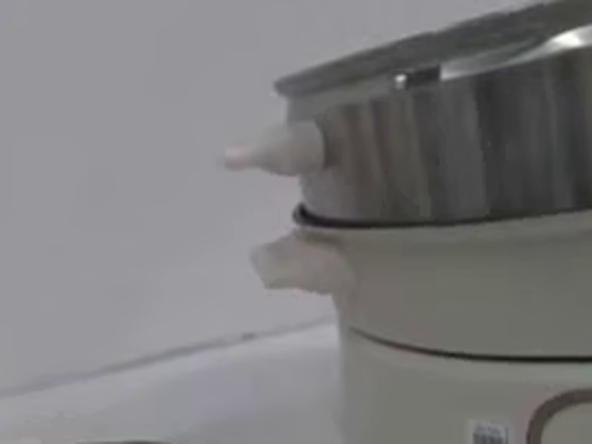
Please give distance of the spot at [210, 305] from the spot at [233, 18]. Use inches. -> 10.4 inches
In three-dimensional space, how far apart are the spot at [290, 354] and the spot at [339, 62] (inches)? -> 14.3 inches
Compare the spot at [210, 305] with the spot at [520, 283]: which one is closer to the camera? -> The spot at [520, 283]
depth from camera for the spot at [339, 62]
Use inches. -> 12.7 inches
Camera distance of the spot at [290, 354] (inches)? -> 25.1 inches
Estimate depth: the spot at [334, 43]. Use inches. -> 27.0 inches
